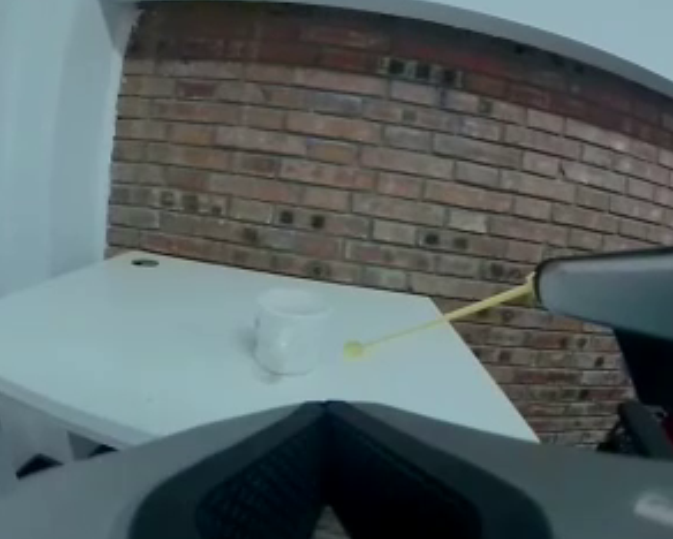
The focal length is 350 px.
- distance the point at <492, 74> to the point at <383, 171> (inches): 14.6
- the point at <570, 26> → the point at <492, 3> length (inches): 7.7
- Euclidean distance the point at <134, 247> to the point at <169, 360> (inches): 21.7
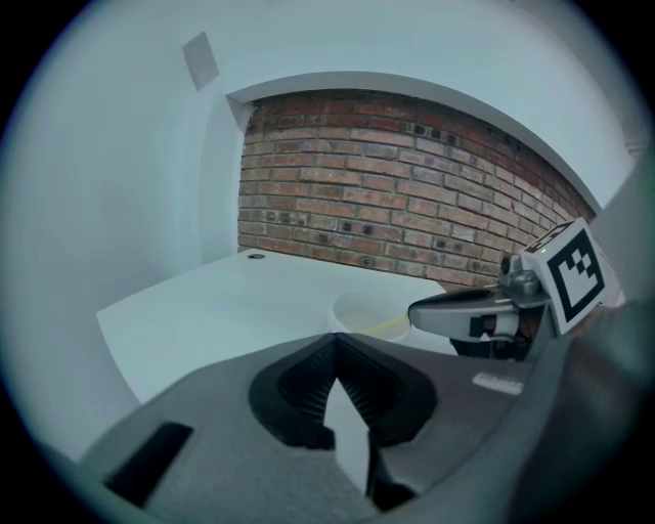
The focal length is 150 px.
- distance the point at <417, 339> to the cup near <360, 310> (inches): 5.8
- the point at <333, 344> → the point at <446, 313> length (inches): 4.3
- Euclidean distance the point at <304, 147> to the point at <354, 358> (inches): 25.4
